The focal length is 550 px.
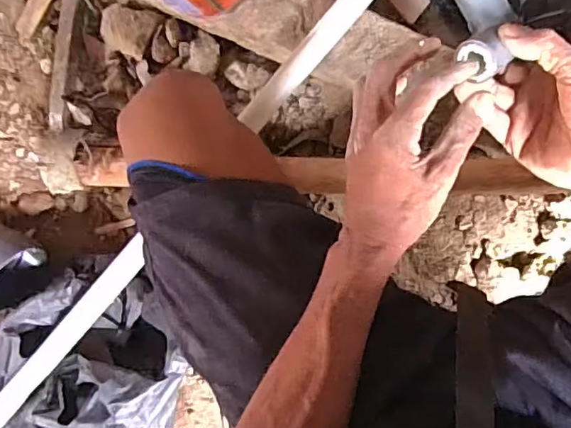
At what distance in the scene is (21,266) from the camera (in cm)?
72.4

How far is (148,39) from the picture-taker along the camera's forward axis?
0.677 metres

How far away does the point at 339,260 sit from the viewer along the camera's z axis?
392 mm

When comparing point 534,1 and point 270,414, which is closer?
point 270,414

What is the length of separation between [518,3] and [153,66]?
1.460 ft

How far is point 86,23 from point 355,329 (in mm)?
537

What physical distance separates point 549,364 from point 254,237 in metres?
0.229

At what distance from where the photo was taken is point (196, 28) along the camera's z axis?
2.262 ft

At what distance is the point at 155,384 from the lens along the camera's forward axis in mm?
646

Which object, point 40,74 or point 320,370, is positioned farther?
point 40,74

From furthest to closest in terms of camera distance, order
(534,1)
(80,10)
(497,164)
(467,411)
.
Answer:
(80,10)
(534,1)
(497,164)
(467,411)

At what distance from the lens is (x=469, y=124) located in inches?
14.71

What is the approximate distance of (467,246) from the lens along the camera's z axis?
60.8cm

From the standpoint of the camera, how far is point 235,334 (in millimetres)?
406

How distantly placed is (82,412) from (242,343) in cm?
32.0

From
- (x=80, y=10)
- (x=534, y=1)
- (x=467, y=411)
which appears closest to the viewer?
(x=467, y=411)

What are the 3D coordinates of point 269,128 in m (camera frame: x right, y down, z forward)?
(-0.017, -0.103, 0.666)

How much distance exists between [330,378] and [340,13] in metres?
0.372

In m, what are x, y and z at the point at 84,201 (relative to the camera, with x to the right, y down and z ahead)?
(-0.247, -0.015, 0.724)

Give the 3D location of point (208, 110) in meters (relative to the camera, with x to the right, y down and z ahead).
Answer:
(-0.061, -0.086, 0.465)

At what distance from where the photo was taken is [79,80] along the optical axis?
0.704 meters

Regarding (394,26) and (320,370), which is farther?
(394,26)

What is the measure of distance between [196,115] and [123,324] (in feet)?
1.045
